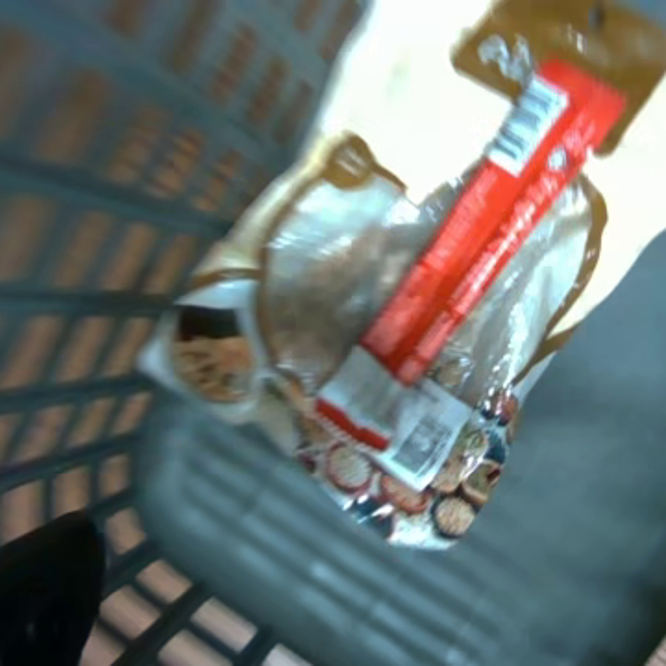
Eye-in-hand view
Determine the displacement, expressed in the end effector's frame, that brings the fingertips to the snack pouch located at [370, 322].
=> left 1.6 centimeters; down 2.4 centimeters; forward 13.8 centimeters
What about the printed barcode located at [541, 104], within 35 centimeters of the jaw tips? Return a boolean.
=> true
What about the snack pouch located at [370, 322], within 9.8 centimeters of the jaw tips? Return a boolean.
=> false
